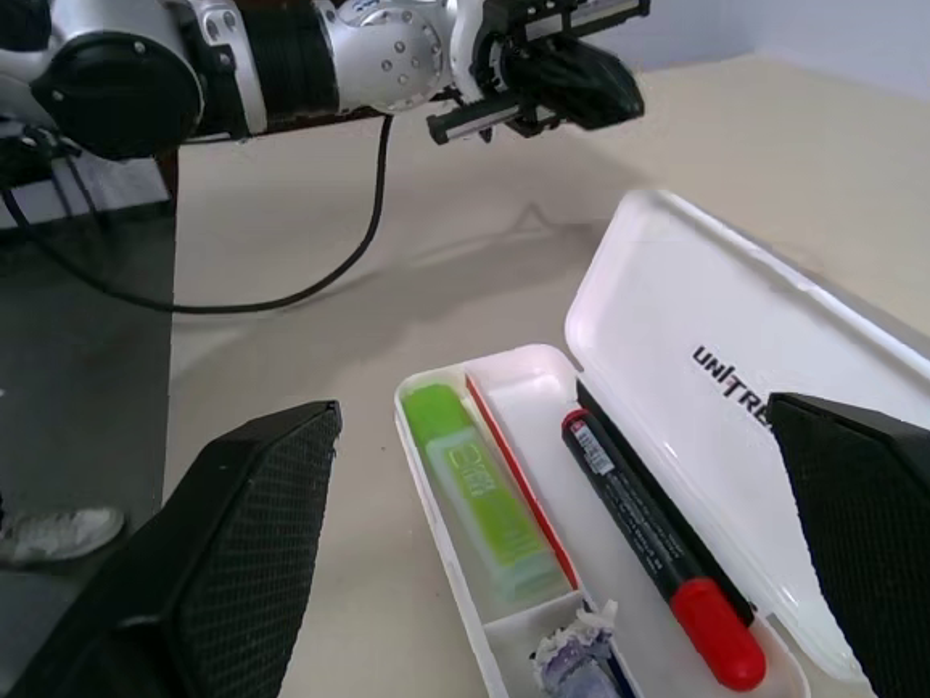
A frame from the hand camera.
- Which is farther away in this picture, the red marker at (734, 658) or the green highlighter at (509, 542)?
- The green highlighter.
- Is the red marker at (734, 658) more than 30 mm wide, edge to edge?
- No.
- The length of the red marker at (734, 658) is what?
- Probably 125 mm.
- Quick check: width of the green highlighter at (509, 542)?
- Something like 25 mm.
